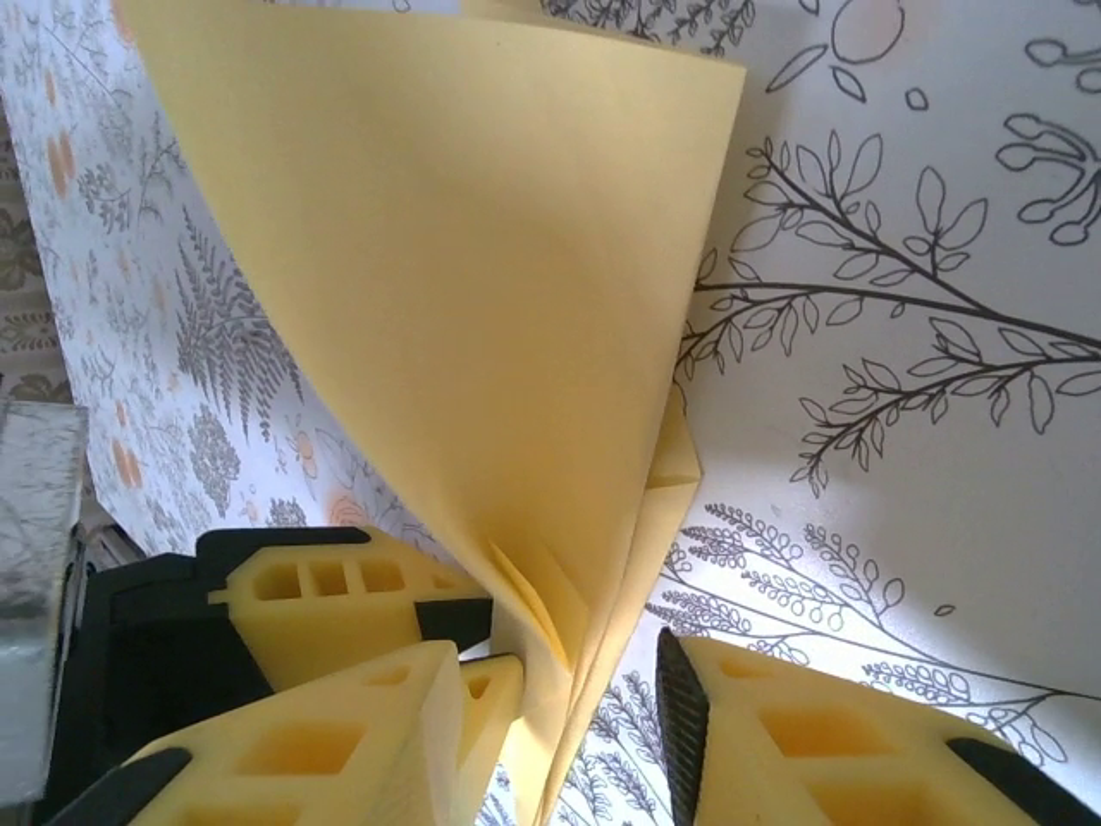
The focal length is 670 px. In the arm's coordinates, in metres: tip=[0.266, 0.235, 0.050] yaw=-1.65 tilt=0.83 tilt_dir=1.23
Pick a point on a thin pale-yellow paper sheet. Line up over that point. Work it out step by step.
Thin pale-yellow paper sheet: at (460, 205)
Where the gripper would land: (721, 572)
Gap right in the picture ≈ -0.046 m
Gap up in the picture ≈ 0.065 m
Picture right, in the arm's axes = (cos(yaw), sin(yaw)) = (cos(-1.65), sin(-1.65)) = (-0.079, -0.997)
Picture up, in the arm's axes = (-sin(yaw), cos(yaw)) = (0.997, -0.079)
Move = gap right · picture right + gap up · picture up = -0.046 · (-0.079, -0.997) + 0.065 · (0.997, -0.079) = (0.068, 0.041) m
Goal = tip + move = (0.266, 0.235) + (0.068, 0.041) = (0.334, 0.276) m
Distance to move = √(0.068² + 0.041²) = 0.079 m
Lined up before moving (within 0.02 m)? 0.079 ≥ 0.02, so no
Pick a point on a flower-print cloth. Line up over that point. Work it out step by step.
Flower-print cloth: at (888, 369)
Where the gripper would land: (721, 572)
Gap right in the picture ≈ 0.025 m
Gap up in the picture ≈ 0.040 m
Picture right, in the arm's axes = (cos(yaw), sin(yaw)) = (cos(-1.65), sin(-1.65)) = (-0.079, -0.997)
Picture up, in the arm's axes = (-sin(yaw), cos(yaw)) = (0.997, -0.079)
Move = gap right · picture right + gap up · picture up = 0.025 · (-0.079, -0.997) + 0.040 · (0.997, -0.079) = (0.038, -0.028) m
Goal = tip + move = (0.266, 0.235) + (0.038, -0.028) = (0.304, 0.207) m
Distance to move = √(0.038² + (-0.028)²) = 0.047 m
Lined up before moving (within 0.02 m)? 0.047 ≥ 0.02, so no
